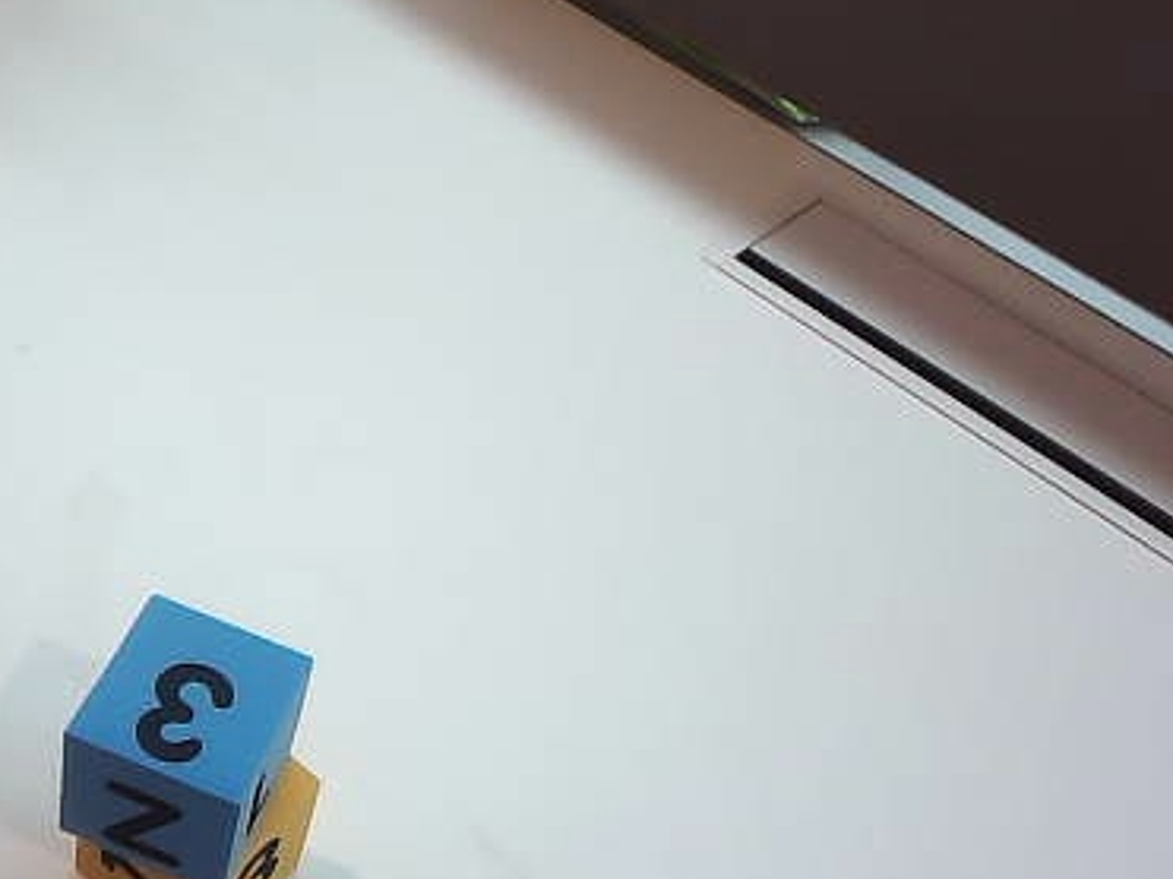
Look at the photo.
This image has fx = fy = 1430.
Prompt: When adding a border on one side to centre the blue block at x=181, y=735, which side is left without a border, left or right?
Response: right

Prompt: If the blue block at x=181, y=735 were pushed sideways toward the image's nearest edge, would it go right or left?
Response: left

